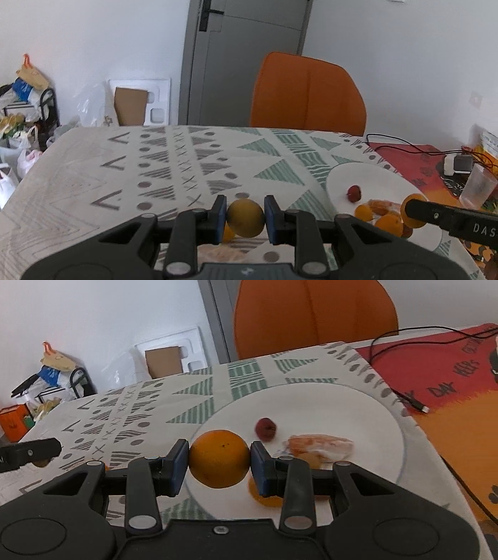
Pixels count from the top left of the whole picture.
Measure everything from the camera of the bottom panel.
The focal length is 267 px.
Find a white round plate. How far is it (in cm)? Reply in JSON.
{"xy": [377, 414], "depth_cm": 22.9}
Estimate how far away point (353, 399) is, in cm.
26.0
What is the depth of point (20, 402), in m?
1.69
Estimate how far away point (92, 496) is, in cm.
6.7
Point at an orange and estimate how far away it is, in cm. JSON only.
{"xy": [220, 459], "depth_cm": 11.7}
